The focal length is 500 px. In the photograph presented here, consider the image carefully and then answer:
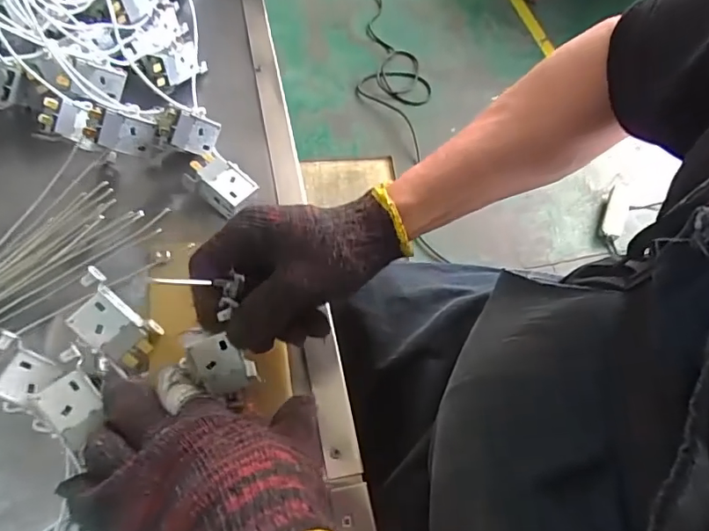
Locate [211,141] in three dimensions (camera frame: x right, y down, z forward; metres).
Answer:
(-0.125, -0.109, 0.438)

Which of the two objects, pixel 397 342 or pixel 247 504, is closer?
pixel 247 504

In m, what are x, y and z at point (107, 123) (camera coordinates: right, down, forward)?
(-0.190, -0.109, 0.386)

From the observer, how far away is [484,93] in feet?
5.391

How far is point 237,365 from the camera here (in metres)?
0.323

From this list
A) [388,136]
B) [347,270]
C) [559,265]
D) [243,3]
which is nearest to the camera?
[347,270]

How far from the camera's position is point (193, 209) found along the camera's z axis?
45.1 centimetres

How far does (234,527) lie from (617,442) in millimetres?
190

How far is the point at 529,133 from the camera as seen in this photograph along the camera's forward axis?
0.338 meters

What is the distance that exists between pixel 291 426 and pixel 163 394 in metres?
0.082

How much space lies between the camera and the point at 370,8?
5.615ft

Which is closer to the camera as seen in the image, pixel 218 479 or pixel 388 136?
pixel 218 479

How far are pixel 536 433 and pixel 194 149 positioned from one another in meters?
0.339

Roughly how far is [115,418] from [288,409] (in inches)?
4.11

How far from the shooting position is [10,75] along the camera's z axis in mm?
435

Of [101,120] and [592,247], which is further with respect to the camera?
[592,247]

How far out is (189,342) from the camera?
0.314 m

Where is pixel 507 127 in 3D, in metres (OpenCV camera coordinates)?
(0.103, -0.093, 0.339)

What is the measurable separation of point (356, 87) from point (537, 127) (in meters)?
1.321

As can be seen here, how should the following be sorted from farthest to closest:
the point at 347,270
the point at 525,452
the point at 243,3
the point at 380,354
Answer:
the point at 243,3
the point at 380,354
the point at 347,270
the point at 525,452

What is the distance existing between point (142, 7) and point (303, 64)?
1348mm

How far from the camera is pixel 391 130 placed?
1536 millimetres

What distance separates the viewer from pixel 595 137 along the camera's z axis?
356 mm
